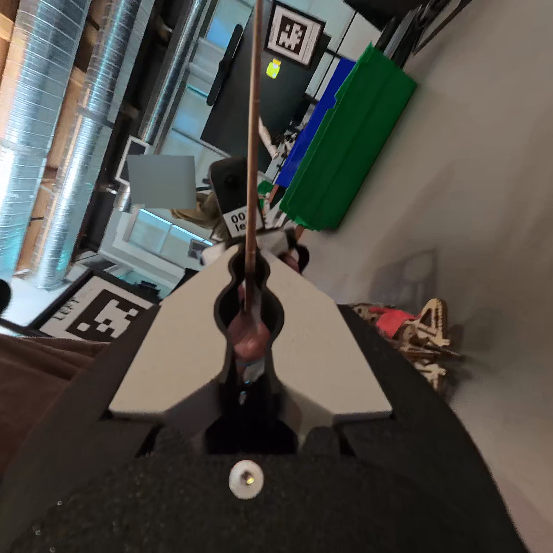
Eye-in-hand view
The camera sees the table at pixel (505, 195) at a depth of 214 mm.
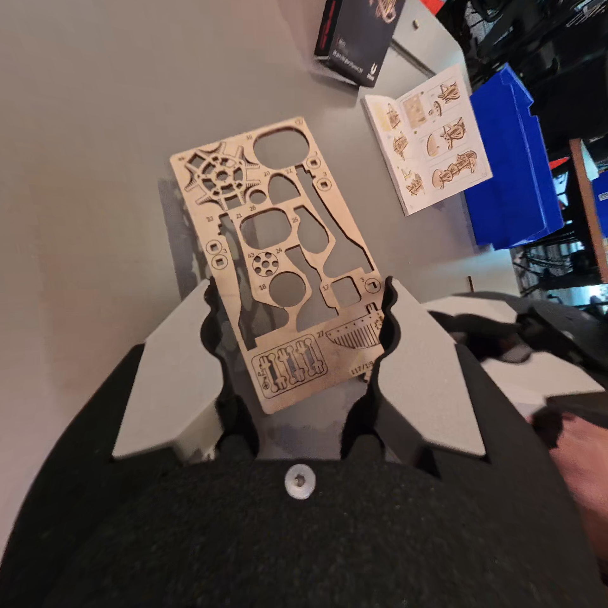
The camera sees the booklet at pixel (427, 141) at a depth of 387 mm.
